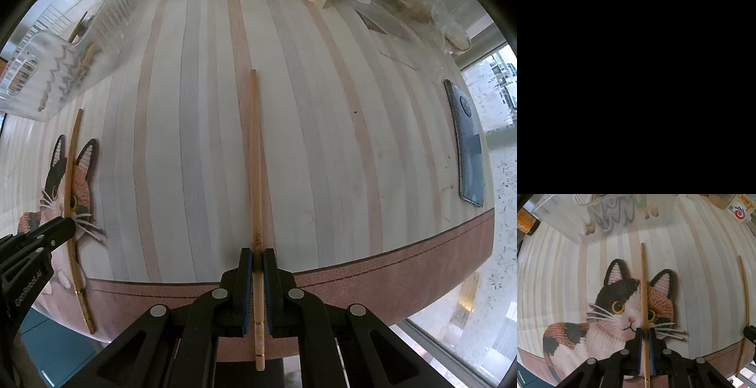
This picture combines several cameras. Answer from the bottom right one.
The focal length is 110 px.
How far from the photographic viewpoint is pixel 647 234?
0.140 meters

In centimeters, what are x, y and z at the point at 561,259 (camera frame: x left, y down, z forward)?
(13.2, -5.9, 15.0)

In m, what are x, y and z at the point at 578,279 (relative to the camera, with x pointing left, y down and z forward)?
(0.084, -0.018, 0.140)

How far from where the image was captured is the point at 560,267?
147mm

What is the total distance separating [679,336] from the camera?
0.381 ft

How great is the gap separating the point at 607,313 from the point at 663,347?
3.10 inches

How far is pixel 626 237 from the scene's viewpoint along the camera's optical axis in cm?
14.2

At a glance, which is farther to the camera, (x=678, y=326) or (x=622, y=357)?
(x=678, y=326)

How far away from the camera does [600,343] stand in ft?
0.403

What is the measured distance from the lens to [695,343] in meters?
0.112

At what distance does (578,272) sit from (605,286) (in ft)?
0.171

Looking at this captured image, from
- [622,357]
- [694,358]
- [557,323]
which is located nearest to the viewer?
[622,357]

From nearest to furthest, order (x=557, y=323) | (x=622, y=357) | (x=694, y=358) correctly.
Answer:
(x=622, y=357)
(x=694, y=358)
(x=557, y=323)

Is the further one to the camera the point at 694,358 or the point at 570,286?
the point at 570,286

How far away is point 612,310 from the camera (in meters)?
0.128

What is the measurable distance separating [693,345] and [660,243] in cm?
14.4

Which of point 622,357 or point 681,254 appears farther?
point 681,254

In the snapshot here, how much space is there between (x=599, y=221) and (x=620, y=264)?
0.212ft

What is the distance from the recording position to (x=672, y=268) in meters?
0.129

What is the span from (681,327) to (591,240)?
18.1cm

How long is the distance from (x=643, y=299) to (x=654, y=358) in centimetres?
7.1

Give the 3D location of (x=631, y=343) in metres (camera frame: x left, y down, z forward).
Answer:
(0.005, 0.045, 0.084)

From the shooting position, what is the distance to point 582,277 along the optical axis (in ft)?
0.458
